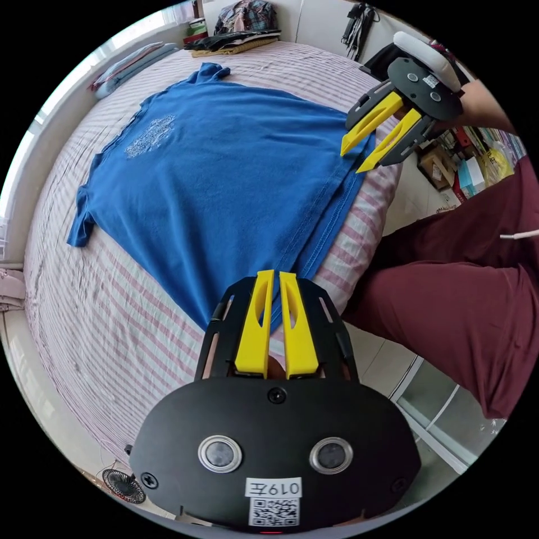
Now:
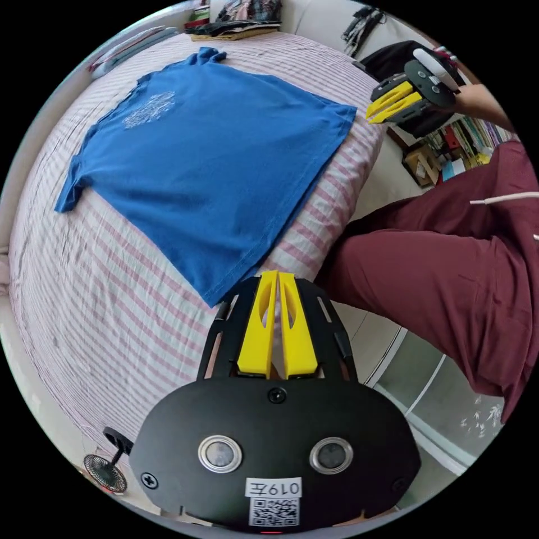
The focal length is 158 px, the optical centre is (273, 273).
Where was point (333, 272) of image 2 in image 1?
[359, 308]
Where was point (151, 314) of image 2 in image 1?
[174, 359]
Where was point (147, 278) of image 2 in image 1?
[168, 326]
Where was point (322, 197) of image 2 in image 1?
[350, 235]
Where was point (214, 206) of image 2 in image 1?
[232, 256]
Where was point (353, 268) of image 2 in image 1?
[382, 308]
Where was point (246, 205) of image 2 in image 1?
[267, 254]
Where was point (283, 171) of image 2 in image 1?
[305, 209]
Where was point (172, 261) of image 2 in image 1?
[189, 312]
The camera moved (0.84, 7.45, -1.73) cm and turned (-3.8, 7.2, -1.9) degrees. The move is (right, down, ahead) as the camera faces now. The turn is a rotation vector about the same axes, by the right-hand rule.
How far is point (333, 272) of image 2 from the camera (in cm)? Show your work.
Same point in image 1: (359, 308)
Lens distortion: too large to triangulate
Depth by eye ≈ 42.1 cm
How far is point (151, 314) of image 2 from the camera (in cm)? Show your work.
Same point in image 1: (174, 359)
Lens distortion: too large to triangulate
Depth by eye ≈ 27.9 cm
